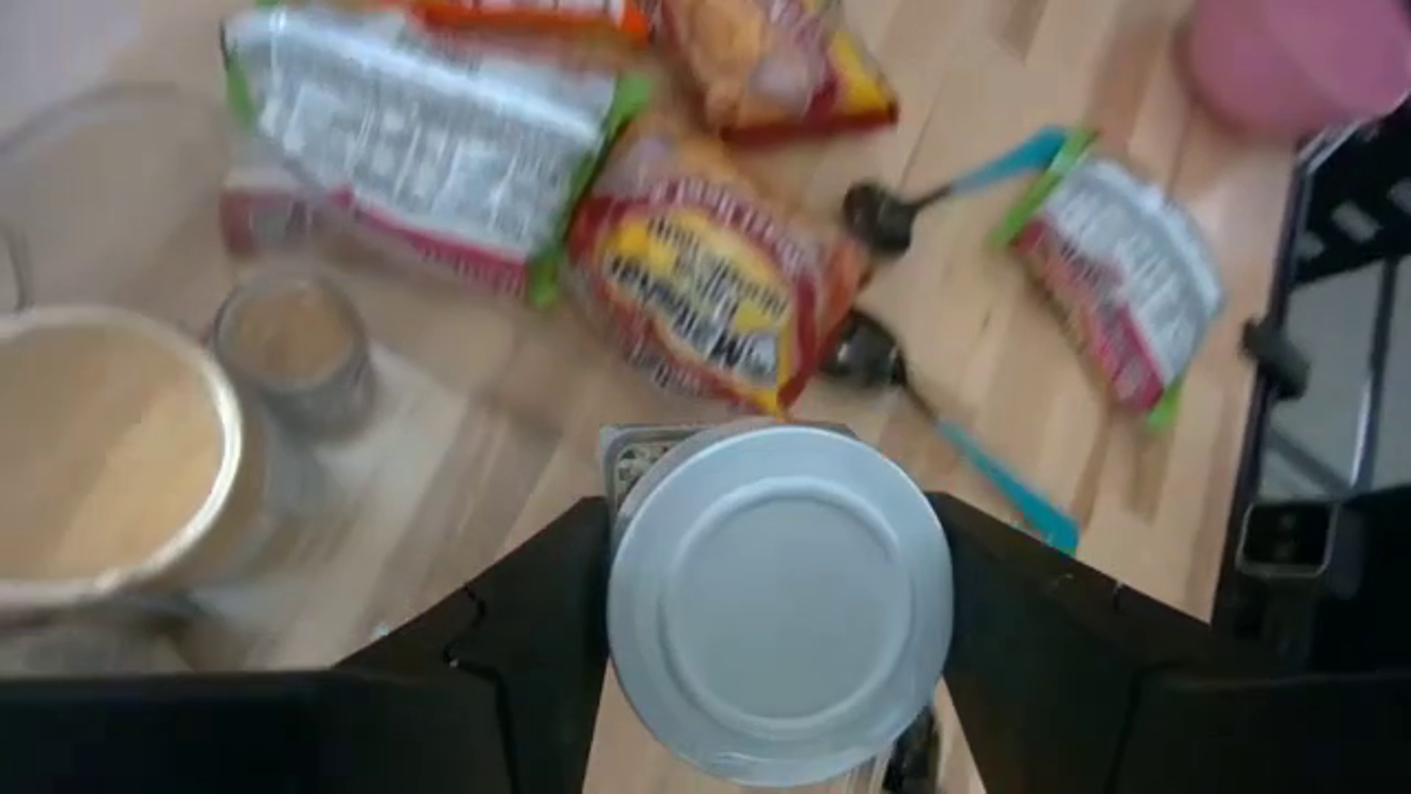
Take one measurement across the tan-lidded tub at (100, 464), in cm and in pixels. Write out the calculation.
True span ≈ 5.7 cm
Edge pixels: (122, 309), (122, 589)
Span in the image = 589 - 309 = 280 px
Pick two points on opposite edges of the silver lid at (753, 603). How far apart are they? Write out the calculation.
True span ≈ 4.4 cm
Edge pixels: (604, 607), (952, 598)
Span in the image = √((952 - 604)² + (607 - 598)²) = 348 px
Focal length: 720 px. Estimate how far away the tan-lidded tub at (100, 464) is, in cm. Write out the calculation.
Distance from the camera = focal length × true span / span in the image = 720 × 5.7 / 280 = 14.7 cm
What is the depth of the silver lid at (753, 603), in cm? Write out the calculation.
Distance from the camera = focal length × true span / span in the image = 720 × 4.4 / 348 = 9.1 cm
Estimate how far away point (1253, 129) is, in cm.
47.9
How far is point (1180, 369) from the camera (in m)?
0.392
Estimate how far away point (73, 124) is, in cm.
25.0
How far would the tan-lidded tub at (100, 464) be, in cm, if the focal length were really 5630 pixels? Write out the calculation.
Distance from the camera = focal length × true span / span in the image = 5630 × 5.7 / 280 = 114.6 cm
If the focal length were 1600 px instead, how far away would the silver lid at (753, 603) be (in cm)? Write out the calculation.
Distance from the camera = focal length × true span / span in the image = 1600 × 4.4 / 348 = 20.2 cm
